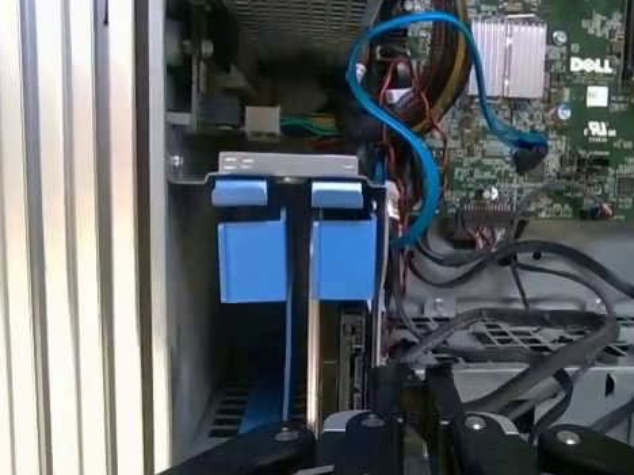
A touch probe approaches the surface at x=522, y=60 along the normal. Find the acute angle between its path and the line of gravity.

4 deg

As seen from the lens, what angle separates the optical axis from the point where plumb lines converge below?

7 deg

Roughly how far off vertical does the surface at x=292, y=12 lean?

1 deg

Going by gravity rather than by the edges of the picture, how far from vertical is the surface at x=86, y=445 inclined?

90 deg

